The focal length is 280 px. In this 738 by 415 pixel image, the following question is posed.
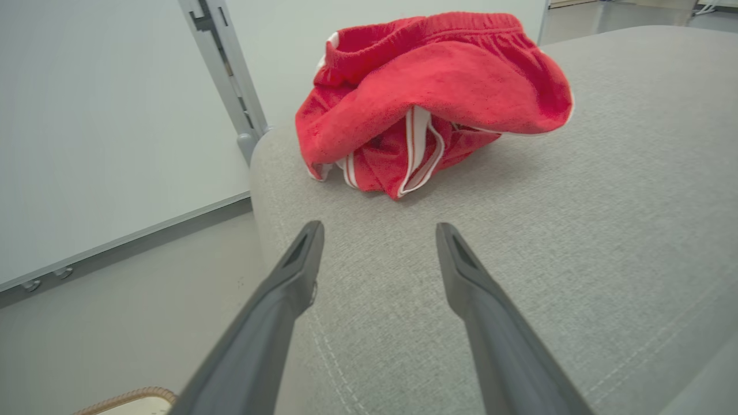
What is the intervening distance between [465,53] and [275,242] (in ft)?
0.791

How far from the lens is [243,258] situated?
70.3cm

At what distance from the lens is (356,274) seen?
21.7 cm

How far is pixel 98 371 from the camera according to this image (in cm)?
52.7

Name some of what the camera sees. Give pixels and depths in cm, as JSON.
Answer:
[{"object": "cushion", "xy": [548, 242], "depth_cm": 20.0}]

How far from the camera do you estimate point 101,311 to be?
2.074 feet

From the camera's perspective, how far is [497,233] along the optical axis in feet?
0.690

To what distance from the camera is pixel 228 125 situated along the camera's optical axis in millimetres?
683

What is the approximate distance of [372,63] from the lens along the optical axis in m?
0.242

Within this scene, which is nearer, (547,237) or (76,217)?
(547,237)

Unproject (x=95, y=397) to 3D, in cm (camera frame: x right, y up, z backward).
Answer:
(-49.6, -34.9, -48.8)

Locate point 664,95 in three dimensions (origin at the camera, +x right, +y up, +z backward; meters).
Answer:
(0.368, 0.138, -0.330)

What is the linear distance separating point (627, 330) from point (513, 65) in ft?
0.641

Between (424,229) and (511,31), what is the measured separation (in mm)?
171

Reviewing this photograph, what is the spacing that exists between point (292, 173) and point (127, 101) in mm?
502

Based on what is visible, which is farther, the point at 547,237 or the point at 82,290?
the point at 82,290

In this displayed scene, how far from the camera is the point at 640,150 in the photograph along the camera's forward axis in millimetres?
260

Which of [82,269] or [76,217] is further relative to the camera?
[82,269]
